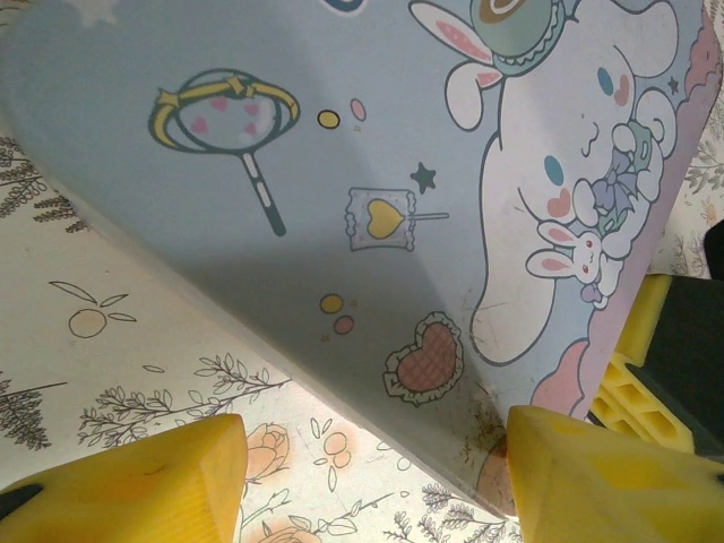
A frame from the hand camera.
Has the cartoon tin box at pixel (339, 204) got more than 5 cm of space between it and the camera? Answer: yes
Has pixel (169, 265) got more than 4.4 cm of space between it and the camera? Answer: yes
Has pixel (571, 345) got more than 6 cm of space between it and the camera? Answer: yes
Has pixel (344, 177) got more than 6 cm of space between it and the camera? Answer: yes
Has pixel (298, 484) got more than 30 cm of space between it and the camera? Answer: no
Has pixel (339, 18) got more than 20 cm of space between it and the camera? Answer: no
